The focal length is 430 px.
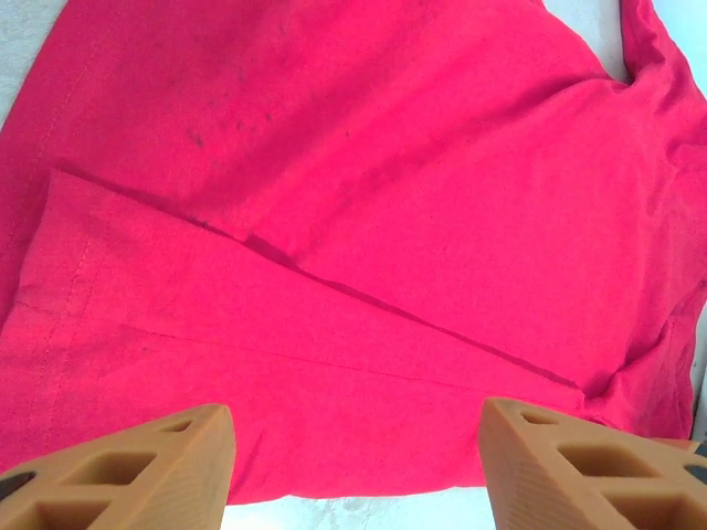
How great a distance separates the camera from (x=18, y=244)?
14.8 centimetres

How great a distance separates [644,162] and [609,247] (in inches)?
3.62

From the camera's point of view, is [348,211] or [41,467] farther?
[348,211]

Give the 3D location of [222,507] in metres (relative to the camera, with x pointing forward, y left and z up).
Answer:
(0.089, 0.027, -0.051)

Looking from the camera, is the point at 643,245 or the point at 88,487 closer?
the point at 88,487

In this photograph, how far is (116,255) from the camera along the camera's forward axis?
0.163 meters

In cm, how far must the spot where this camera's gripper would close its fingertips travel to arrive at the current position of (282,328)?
11.3

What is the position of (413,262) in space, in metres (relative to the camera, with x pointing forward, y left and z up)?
(0.247, -0.037, 0.000)

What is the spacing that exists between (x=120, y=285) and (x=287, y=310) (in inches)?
2.82

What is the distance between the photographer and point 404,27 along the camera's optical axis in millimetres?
234

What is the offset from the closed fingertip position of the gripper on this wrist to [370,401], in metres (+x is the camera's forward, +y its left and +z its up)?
(0.138, -0.011, -0.041)

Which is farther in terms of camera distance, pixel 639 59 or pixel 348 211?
pixel 639 59

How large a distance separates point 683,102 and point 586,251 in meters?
0.215

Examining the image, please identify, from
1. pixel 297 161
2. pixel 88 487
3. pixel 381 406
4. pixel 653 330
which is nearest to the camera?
pixel 88 487

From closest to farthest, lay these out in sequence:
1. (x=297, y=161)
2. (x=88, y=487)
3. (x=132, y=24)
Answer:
(x=88, y=487) → (x=132, y=24) → (x=297, y=161)

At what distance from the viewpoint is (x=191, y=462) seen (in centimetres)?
7.3

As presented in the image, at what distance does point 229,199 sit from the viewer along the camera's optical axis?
0.186 metres

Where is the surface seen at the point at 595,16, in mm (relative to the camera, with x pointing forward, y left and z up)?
(355, -206, 205)

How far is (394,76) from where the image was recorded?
0.232 meters

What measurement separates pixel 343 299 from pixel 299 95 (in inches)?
3.99

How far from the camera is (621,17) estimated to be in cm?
37.9

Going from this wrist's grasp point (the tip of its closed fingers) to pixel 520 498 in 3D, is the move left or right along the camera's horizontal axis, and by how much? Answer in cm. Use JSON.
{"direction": "right", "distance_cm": 2.9}

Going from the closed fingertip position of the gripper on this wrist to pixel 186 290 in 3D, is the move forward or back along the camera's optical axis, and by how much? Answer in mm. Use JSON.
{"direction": "forward", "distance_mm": 84}

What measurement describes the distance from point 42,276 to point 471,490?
11.34 inches

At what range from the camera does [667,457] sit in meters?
0.065

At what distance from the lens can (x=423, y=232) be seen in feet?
0.820

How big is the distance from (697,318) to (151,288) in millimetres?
582
